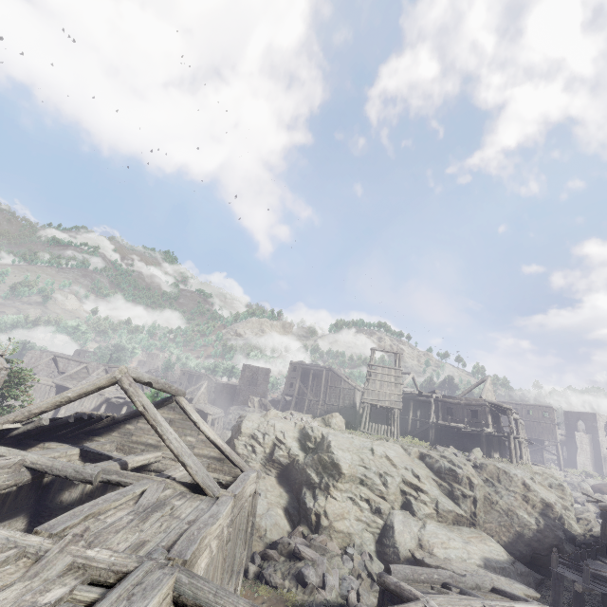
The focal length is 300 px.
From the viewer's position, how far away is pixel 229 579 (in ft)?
34.4

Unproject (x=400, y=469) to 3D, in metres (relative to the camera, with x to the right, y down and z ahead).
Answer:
(6.61, 11.26, 20.64)

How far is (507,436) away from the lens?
91.4 feet

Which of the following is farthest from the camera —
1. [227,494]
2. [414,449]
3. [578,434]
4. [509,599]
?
[578,434]

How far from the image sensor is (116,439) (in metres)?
14.1

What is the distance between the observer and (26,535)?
518cm

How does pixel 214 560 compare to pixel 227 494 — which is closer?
pixel 214 560

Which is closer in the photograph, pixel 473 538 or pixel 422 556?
pixel 422 556

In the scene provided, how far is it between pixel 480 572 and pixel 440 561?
1730 mm

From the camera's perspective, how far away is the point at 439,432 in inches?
1308

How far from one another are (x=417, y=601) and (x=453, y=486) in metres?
14.0

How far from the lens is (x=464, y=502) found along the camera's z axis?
65.8 ft

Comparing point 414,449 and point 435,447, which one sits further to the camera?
point 435,447

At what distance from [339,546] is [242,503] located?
33.8 ft

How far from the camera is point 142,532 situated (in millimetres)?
6289

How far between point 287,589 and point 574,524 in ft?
77.6

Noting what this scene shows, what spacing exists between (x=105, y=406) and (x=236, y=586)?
29198 millimetres

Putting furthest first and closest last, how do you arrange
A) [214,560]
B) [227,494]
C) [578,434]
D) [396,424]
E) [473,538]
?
[578,434] > [396,424] > [473,538] > [227,494] > [214,560]

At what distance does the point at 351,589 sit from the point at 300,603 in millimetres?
2565

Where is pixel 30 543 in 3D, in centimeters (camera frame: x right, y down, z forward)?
(-454, 400, 505)

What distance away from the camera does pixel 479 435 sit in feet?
102

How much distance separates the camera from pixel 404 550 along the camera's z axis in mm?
16438

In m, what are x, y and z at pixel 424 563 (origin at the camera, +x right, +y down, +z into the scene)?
(6.00, 12.92, 15.06)
